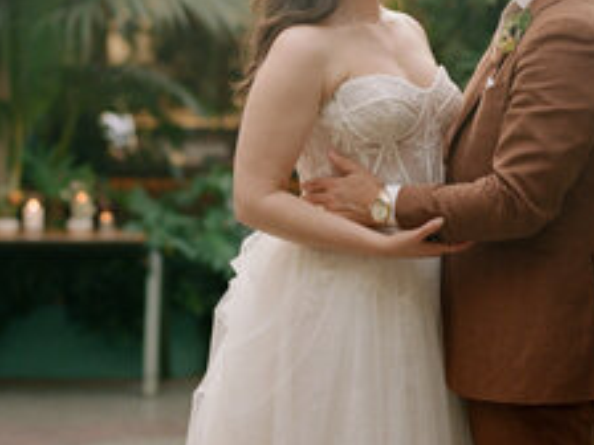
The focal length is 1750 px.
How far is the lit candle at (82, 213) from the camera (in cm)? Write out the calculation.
Endpoints: (81, 187), (79, 234)
Real size ≈ 24.7 cm
Size in the image = √((81 − 79)² + (234 − 187)²) = 47 px
Distance = focal length × real size ÷ size in the image = 1750 × 24.7 ÷ 47 = 919.7 cm
